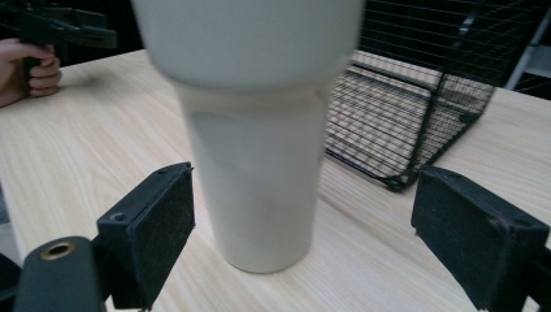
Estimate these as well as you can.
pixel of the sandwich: not found
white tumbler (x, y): 257,150
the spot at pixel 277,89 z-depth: 11.2 cm
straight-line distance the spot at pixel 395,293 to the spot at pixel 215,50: 18.6 cm
